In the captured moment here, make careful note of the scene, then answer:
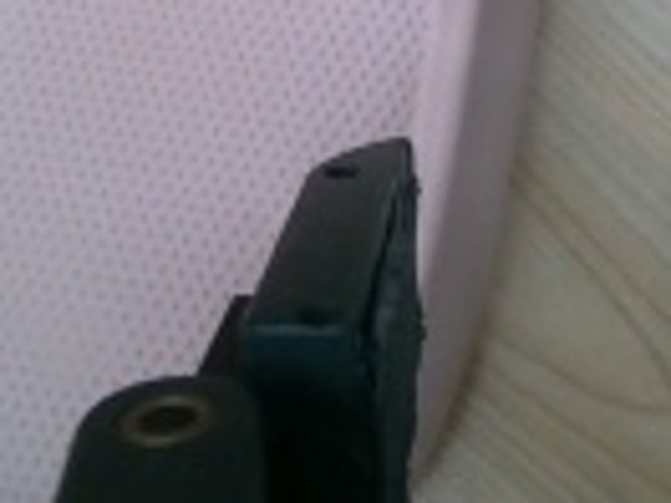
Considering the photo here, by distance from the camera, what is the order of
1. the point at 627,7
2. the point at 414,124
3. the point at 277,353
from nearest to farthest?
the point at 277,353
the point at 414,124
the point at 627,7

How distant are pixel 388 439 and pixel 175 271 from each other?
7.3cm

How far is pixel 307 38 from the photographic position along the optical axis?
0.146m

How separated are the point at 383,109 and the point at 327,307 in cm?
7.2

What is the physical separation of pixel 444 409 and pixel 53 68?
7.3cm

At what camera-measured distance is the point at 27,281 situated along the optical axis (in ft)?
0.499

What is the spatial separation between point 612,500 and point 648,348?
0.023m

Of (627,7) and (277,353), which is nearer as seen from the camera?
(277,353)

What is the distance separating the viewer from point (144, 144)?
149 mm

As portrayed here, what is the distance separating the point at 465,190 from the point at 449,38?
2.1cm

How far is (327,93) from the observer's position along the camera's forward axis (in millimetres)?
146

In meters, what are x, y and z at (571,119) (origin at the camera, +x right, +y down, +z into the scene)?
(0.036, -0.020, 0.166)

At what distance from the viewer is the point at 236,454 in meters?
0.070

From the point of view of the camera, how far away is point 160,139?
0.149 m

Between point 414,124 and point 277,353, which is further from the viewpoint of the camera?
point 414,124

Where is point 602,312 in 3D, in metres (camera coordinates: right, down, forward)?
(0.040, 0.009, 0.165)

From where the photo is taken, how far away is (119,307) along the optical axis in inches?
5.85

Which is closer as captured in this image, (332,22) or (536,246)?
(332,22)

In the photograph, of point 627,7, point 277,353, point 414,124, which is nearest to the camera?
point 277,353

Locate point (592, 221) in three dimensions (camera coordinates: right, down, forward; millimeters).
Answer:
(39, -5, 165)

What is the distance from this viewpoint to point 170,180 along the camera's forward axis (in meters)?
0.148

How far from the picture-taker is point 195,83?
0.148m
